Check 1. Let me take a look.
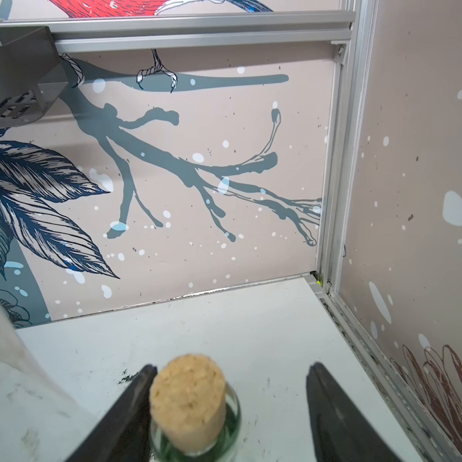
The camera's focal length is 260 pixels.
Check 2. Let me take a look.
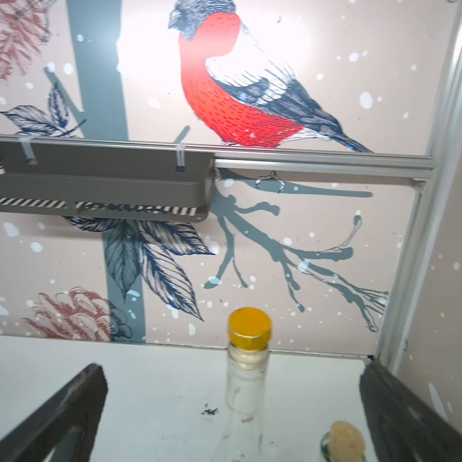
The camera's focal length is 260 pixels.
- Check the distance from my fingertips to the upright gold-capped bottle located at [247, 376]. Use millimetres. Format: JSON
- {"value_mm": 89}
